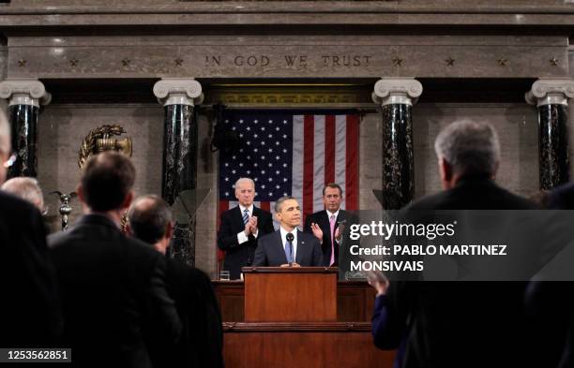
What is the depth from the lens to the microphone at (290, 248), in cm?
754.7
